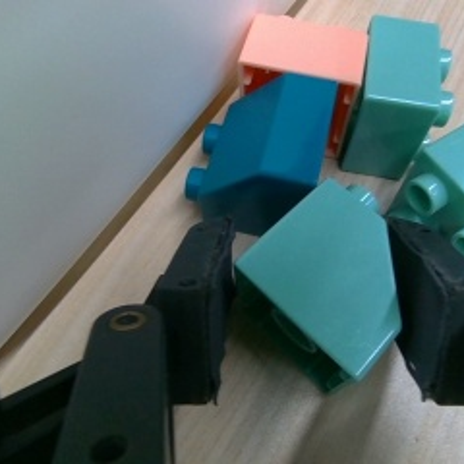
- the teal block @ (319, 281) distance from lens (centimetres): 8.2
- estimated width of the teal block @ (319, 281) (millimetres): 29
